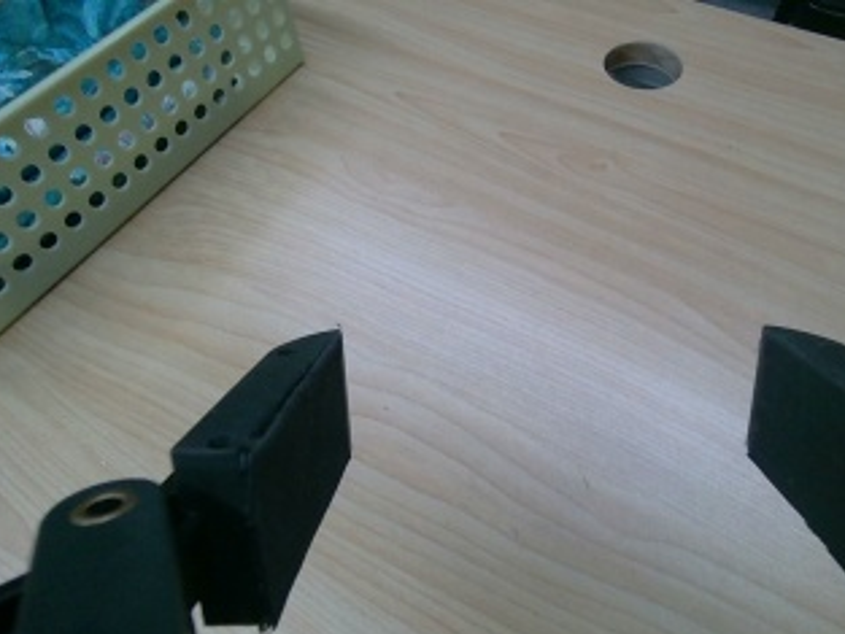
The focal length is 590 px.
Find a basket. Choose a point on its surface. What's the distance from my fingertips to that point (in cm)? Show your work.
Where the fingertips would meet: at (542, 357), depth: about 11.2 cm
Basket: at (58, 168), depth: about 26.9 cm
Forward = object depth - fingertip depth = 26.9 - 11.2 = 15.7 cm
Right of the fingertips: about -21.1 cm
Down from the fingertips: about -7.8 cm
Total distance = sqrt(forward^2 + right^2 + down^2) = sqrt(15.7^2 + (-21.1)^2 + (-7.8)^2) = 27.4 cm
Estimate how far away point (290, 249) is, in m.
0.304
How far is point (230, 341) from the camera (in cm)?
27.6
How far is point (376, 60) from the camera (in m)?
0.385
